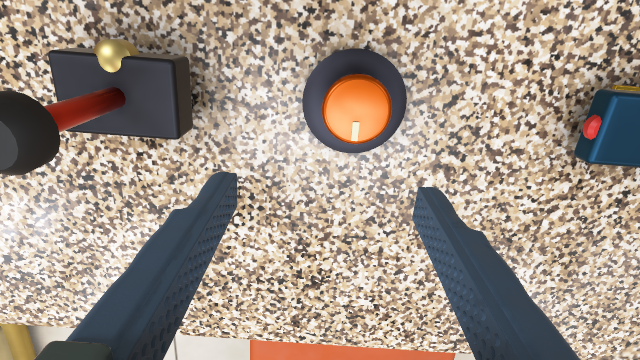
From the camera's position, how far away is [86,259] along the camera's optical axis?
390 millimetres

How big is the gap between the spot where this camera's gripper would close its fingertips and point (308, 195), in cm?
19.0

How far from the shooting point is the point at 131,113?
27.3cm

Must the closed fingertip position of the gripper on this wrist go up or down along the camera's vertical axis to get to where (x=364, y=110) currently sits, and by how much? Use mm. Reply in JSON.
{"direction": "up", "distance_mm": 62}

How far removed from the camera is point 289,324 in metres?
0.421

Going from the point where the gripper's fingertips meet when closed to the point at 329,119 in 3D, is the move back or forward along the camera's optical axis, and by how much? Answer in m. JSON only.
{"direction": "forward", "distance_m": 0.124}

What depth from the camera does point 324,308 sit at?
412 millimetres

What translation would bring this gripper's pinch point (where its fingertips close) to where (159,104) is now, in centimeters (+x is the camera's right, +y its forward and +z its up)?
(-12.1, 10.3, 6.3)

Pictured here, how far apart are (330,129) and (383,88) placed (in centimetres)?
5.2

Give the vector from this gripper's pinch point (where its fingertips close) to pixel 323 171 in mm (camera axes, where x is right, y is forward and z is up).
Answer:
(0, 180, 15)

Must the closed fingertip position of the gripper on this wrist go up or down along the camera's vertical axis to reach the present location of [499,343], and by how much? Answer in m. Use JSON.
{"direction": "down", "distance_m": 0.032}

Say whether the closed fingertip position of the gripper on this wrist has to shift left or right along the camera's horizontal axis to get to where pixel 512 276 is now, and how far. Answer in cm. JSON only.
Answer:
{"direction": "right", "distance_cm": 5.3}

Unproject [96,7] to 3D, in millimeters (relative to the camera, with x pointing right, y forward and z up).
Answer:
(-180, 295, 139)

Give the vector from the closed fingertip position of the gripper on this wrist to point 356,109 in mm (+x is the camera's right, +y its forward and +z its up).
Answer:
(26, 120, 63)

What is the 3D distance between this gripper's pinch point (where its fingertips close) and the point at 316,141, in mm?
174

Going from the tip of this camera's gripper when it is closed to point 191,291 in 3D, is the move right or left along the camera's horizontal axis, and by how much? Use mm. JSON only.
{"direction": "left", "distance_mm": 42}

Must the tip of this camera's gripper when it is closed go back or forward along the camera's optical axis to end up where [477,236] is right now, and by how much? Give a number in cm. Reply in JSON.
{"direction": "back", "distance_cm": 4.2}

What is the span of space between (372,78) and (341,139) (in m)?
0.053

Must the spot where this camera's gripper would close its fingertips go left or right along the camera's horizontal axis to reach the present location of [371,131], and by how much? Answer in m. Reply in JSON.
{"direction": "right", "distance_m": 0.038}

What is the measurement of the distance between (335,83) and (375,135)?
0.172ft
